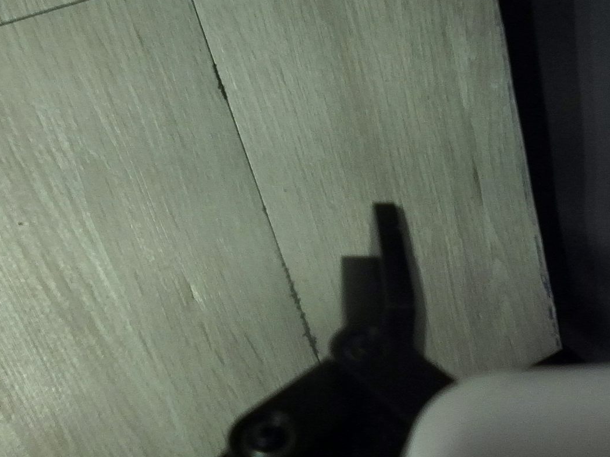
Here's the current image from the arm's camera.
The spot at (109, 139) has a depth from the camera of 31.7 cm.
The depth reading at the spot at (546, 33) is 36.2 cm.
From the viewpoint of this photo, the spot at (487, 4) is 34.6 cm away.
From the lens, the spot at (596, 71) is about 37.8 cm away.
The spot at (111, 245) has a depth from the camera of 33.4 cm.
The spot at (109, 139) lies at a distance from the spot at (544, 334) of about 30.9 cm.
